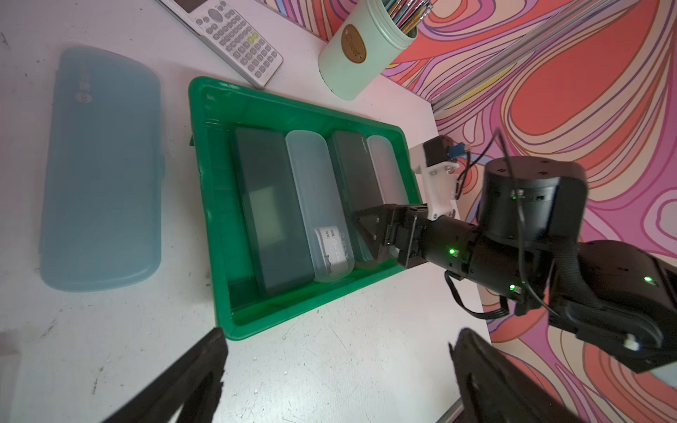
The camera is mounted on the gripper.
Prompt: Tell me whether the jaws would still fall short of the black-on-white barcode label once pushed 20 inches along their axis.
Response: no

